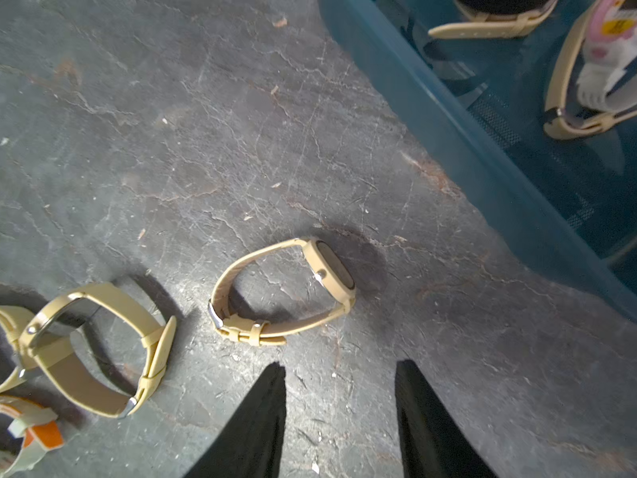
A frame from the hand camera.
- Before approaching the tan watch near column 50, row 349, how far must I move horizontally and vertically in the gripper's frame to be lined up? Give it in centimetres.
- The sideways and vertical offset from the gripper's axis to the tan watch near column 50, row 349 is 15.4 centimetres left and 2.8 centimetres down.
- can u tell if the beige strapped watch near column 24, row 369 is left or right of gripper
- Left!
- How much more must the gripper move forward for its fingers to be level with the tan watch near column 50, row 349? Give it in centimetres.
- That'd be 3.8 centimetres.
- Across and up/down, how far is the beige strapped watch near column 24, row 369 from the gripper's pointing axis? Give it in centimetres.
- Move the gripper 17.1 centimetres left and 3.8 centimetres down.
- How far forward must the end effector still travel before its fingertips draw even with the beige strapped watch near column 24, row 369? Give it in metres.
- I'd say 0.034 metres.
